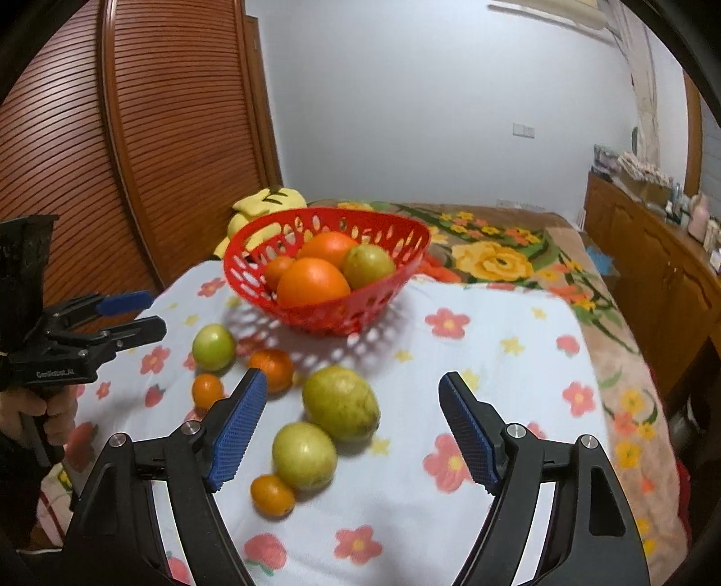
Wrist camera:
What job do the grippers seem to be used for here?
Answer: Sorting or gathering fruit with a basket
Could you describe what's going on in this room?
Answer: A bedroom has a bed spread with flowery cloths, and several green and orange fruits are lying on the white one. A red basket holding more fruit appears above them, with black gripper jaws in the foreground and a hand holding another gripper at the left. Behind are a pale wall, slatted brown doors and a wooden cabinet with things on top.
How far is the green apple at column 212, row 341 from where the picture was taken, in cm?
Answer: 26.9 cm
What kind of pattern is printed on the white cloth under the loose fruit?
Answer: Flowers and strawberries
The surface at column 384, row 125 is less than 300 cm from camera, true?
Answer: yes
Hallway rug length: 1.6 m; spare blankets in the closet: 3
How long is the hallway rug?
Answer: 1.6 m
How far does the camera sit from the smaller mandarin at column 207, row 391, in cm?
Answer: 23.5 cm
